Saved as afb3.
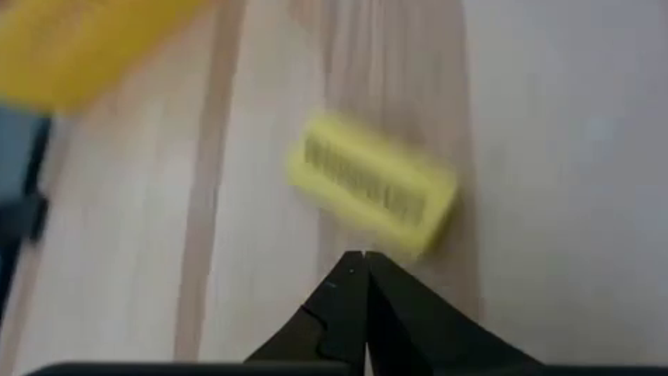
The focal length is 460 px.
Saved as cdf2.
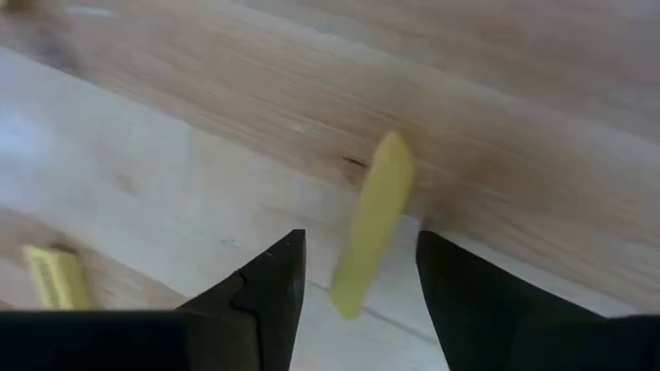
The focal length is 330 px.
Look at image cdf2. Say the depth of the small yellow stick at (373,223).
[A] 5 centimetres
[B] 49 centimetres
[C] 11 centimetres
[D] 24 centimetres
[C]
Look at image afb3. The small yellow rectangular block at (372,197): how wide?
2 centimetres
